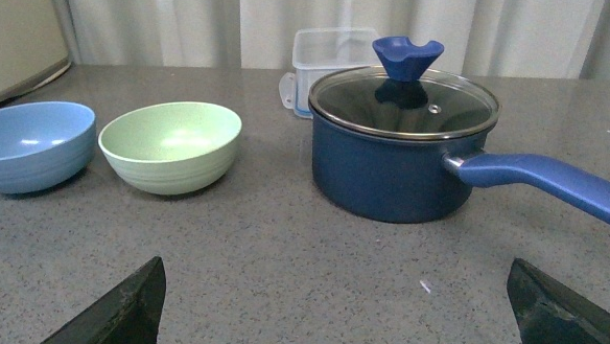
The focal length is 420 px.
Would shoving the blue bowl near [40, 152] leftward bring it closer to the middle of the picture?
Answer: no
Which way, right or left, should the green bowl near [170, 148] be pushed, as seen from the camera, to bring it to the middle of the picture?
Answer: right
